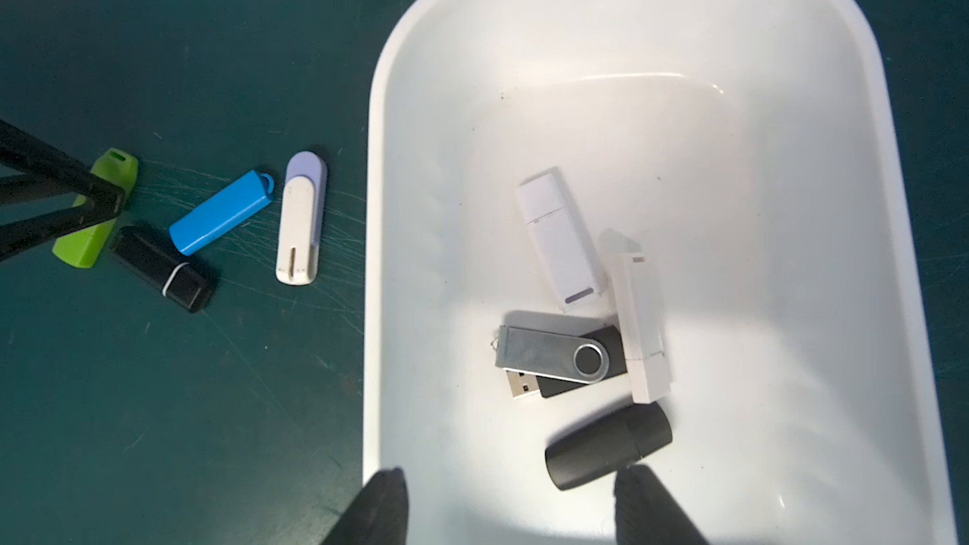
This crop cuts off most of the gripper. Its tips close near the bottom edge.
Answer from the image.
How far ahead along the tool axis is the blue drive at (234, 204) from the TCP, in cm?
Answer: 14.6 cm
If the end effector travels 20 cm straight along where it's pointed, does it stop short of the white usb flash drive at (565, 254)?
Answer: no
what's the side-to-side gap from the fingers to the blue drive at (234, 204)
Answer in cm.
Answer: left: 13.4 cm
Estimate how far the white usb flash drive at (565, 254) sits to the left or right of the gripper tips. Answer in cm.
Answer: right: 2.9 cm
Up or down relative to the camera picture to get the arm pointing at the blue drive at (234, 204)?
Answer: up
